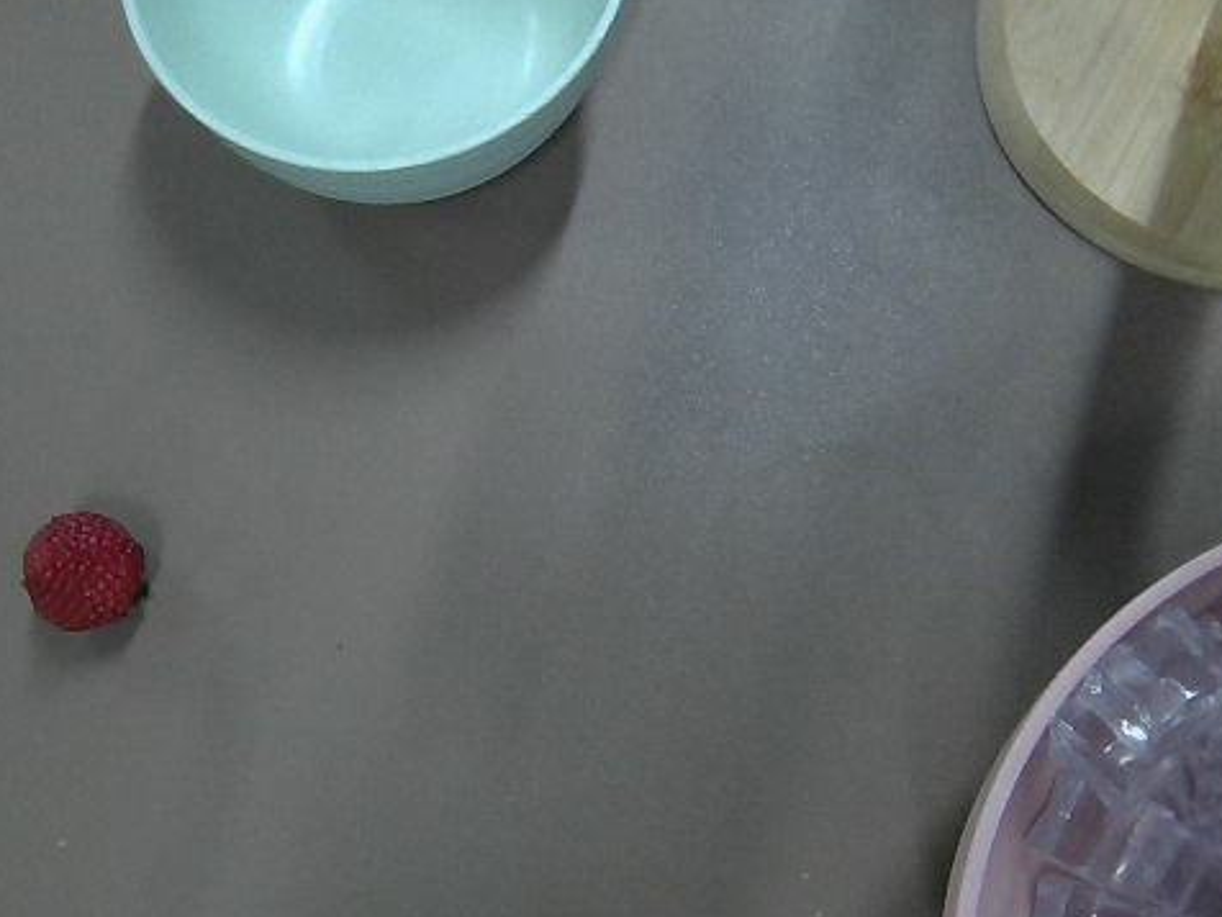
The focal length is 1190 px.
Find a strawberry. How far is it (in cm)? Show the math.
Pixel: (86, 563)
Opposite edges: (84, 512), (84, 628)
Span in pixels = 628 - 512 = 116 px
Actual span ≈ 3.1 cm
Depth = focal length · actual span / span in pixels = 1190 · 3.1 / 116 = 31.8 cm
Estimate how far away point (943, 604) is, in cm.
32.3
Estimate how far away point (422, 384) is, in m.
0.34
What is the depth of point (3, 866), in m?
0.32
